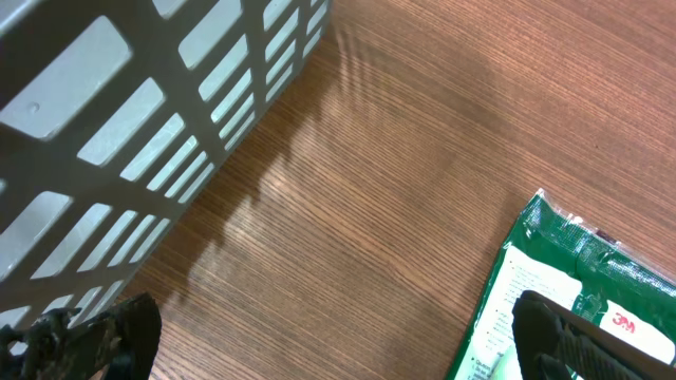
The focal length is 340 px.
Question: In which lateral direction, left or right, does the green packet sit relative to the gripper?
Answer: right

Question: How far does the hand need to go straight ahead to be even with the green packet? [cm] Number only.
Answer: 11.8

